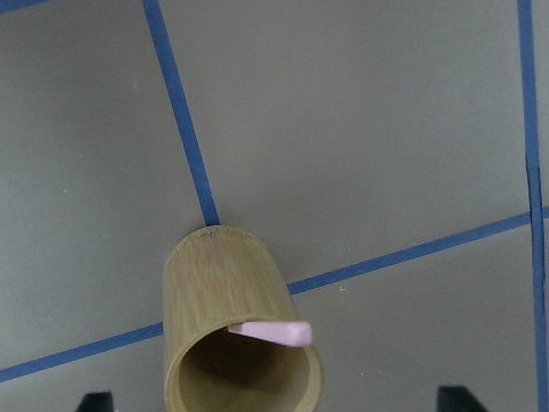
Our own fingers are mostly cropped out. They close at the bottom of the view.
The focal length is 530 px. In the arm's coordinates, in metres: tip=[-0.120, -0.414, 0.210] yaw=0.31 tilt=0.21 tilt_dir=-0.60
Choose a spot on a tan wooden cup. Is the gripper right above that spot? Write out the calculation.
Tan wooden cup: pixel (238, 392)
Where the gripper would land: (208, 208)
Offset right in the picture ≈ 0.007 m
Offset up in the picture ≈ -0.092 m
Picture right, in the arm's axes = (cos(yaw), sin(yaw)) = (cos(0.31), sin(0.31)) = (0.952, 0.305)
Picture up, in the arm's axes = (-sin(yaw), cos(yaw)) = (-0.305, 0.952)
Move = offset right × picture right + offset up × picture up = 0.007 × (0.952, 0.305) + (-0.092) × (-0.305, 0.952) = (0.035, -0.085) m
New position = tip + move = (-0.120, -0.414) + (0.035, -0.085) = (-0.085, -0.499) m
Length of the move = √(0.035² + (-0.085)²) = 0.092 m
Lined up (within 0.02 m)? 0.092 ≥ 0.02, so no
